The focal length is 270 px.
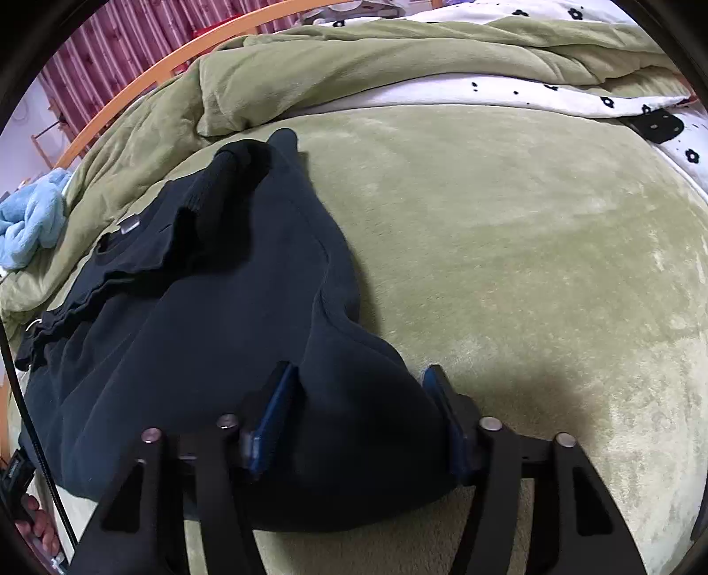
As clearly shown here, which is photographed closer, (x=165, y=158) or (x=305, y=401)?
(x=305, y=401)

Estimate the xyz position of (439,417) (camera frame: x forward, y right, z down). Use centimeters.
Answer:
(8.6, 2.8, 4.0)

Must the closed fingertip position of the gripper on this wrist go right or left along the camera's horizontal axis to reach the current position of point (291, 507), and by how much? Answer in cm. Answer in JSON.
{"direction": "left", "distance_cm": 2.8}

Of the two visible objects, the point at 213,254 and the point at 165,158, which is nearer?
the point at 213,254

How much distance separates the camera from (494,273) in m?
0.125

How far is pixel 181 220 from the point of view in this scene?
14.4 cm

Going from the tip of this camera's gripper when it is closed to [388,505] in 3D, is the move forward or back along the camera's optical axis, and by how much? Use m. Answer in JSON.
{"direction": "back", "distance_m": 0.047}

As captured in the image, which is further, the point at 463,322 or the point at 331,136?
the point at 331,136

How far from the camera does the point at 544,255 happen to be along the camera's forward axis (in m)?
0.123

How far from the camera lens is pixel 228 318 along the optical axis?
0.141 metres

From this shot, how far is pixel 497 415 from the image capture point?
93 millimetres

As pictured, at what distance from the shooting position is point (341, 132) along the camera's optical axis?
23.8cm

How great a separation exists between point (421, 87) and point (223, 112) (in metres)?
0.279

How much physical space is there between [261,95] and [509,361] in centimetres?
38.5

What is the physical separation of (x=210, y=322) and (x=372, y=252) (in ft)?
0.331

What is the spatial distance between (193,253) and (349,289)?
0.119 meters

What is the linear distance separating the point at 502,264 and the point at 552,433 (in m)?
0.086

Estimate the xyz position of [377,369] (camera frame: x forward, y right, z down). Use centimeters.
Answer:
(9.7, 0.6, 2.5)

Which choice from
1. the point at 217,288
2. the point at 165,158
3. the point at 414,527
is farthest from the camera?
the point at 165,158

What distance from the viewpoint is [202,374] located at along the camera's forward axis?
0.409ft

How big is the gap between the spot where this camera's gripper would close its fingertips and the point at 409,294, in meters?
0.046

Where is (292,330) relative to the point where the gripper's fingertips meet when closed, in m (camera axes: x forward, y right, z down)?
(0.002, -0.034, -0.022)

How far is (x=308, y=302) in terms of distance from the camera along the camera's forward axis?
137 mm

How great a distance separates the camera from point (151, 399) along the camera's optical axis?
0.116 meters

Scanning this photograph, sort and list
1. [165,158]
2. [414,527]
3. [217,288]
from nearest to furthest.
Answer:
[414,527]
[217,288]
[165,158]

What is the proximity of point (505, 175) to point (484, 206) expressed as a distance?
1.71 inches

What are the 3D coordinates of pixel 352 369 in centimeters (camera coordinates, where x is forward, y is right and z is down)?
(9.8, -0.3, 2.5)
